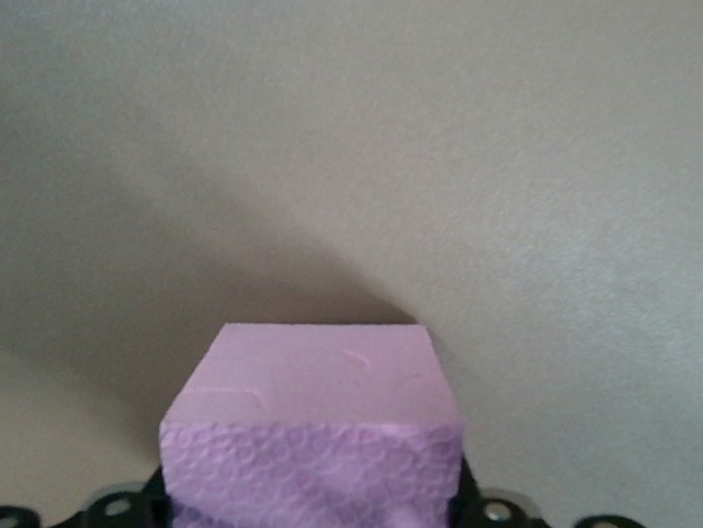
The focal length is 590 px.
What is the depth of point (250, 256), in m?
0.171
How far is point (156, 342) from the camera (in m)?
0.176
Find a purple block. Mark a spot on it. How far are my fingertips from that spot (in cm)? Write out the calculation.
Where the fingertips would meet: at (321, 473), depth ≈ 16.4 cm
Purple block: at (312, 437), depth ≈ 11.7 cm
Ahead = object depth - fingertip depth = 11.7 - 16.4 = -4.7 cm
Right of the fingertips ≈ 0.1 cm
Down from the fingertips ≈ -2.5 cm
Total distance = sqrt(ahead^2 + right^2 + down^2) = sqrt((-4.7)^2 + 0.1^2 + (-2.5)^2) = 5.3 cm
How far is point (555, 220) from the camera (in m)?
0.172
